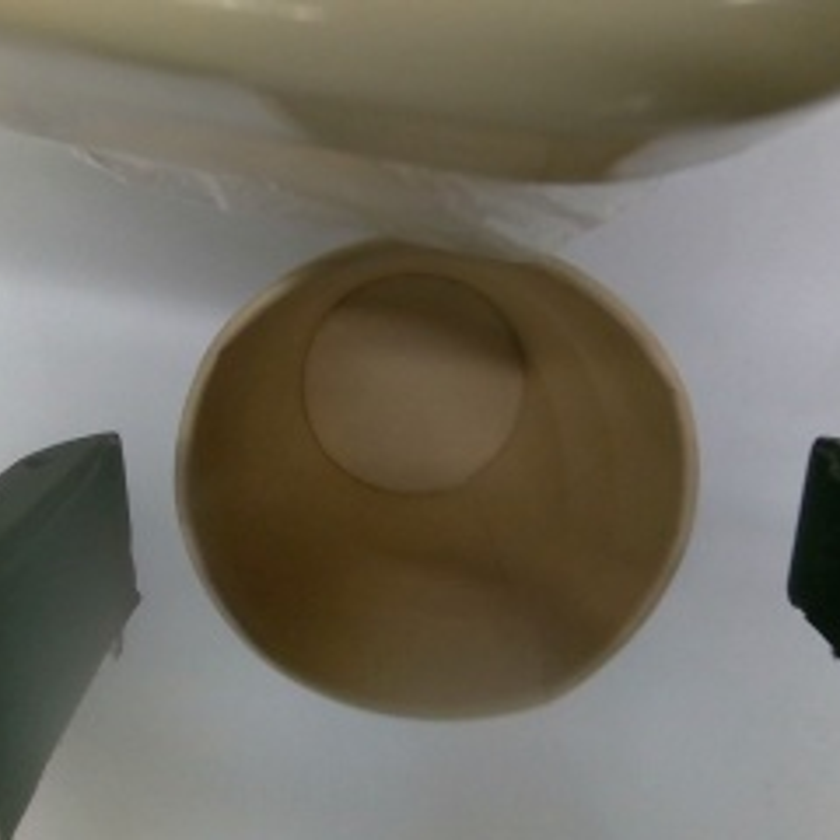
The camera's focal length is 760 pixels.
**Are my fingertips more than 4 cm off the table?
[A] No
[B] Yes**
B

